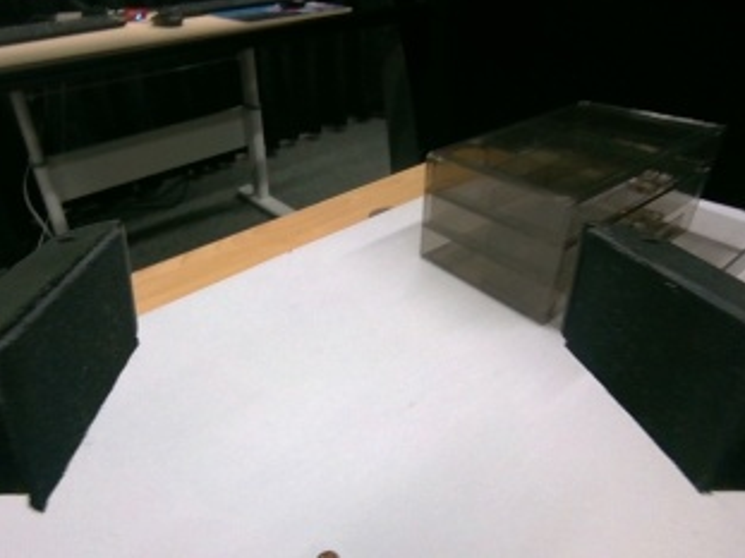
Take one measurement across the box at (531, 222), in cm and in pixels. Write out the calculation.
Physical size ~ 27.1 cm
Opposite edges: (424, 258), (712, 162)
Size in pixels = sqrt((712 - 424)**2 + (258 - 162)**2) = 304 px
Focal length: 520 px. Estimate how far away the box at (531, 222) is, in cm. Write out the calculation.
Distance from the camera = focal length * physical size / size in pixels = 520 * 27.1 / 304 = 46.4 cm
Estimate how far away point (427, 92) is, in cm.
152.9
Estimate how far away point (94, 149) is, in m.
1.70
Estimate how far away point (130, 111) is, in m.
2.12
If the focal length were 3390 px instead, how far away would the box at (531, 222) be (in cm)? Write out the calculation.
Distance from the camera = focal length * physical size / size in pixels = 3390 * 27.1 / 304 = 302.2 cm
